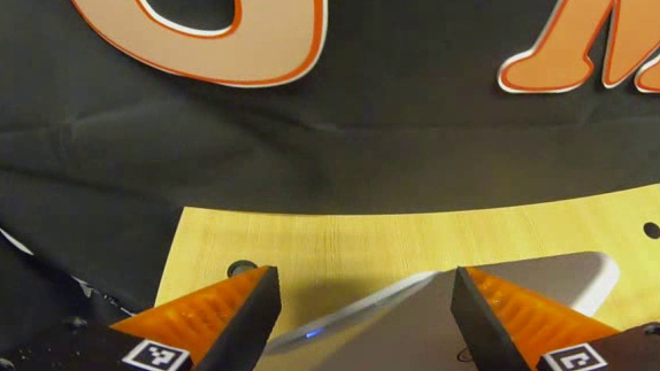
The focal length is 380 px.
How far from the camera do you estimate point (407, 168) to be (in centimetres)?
52.7

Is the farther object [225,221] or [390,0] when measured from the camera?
[225,221]

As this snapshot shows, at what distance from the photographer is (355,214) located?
0.71 meters

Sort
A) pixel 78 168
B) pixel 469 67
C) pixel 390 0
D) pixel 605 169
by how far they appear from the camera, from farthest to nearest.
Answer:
pixel 605 169 > pixel 78 168 > pixel 469 67 > pixel 390 0

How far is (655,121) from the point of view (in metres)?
0.43

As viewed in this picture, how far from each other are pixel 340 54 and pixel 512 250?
0.57 meters

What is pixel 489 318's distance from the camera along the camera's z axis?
106 millimetres

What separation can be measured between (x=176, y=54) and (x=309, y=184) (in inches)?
12.54

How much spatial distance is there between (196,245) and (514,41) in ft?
2.22

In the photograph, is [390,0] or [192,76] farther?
[192,76]

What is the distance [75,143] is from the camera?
0.43m

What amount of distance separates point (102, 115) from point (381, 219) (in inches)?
21.55

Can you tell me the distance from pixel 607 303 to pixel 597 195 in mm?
321

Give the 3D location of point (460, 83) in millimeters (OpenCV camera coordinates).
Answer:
(138, -119, 356)

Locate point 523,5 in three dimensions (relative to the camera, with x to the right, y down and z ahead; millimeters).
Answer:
(175, -176, 258)

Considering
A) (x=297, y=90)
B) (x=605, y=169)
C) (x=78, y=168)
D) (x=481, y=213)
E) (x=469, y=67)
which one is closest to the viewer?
(x=469, y=67)

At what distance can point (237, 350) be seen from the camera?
10.4cm

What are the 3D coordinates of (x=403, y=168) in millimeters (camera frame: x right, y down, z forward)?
(105, -27, 527)

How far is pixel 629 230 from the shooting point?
2.138ft

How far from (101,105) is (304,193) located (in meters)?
0.35

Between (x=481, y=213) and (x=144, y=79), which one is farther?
(x=481, y=213)

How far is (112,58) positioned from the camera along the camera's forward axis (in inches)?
13.66

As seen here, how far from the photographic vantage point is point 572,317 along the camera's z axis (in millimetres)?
93
